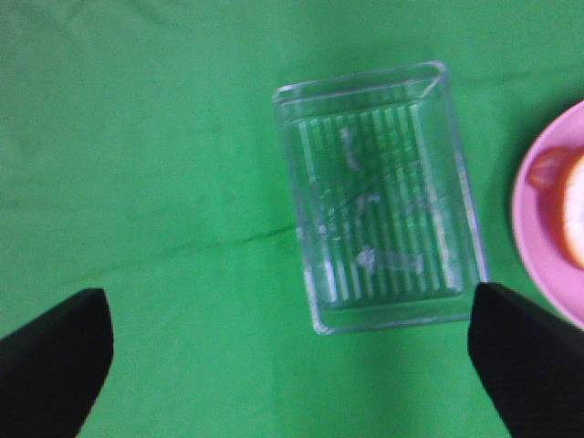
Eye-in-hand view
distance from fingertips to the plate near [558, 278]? 328 millimetres.
